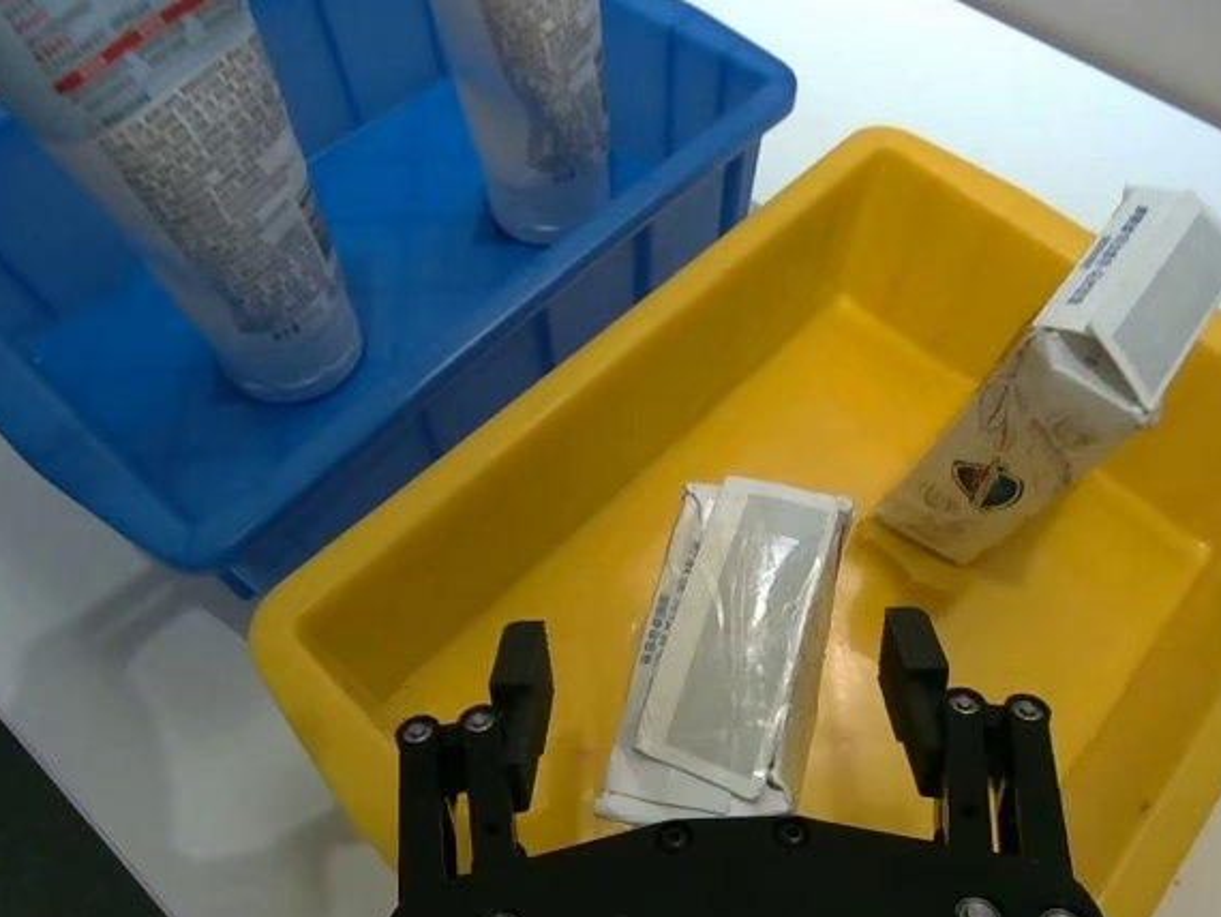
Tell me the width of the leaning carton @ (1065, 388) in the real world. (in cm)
3.2
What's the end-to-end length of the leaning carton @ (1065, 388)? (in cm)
11.3
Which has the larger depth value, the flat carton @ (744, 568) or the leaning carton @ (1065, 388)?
leaning carton
